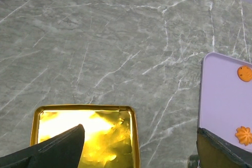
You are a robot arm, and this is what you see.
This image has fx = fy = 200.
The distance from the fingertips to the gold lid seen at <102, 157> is 23 cm.
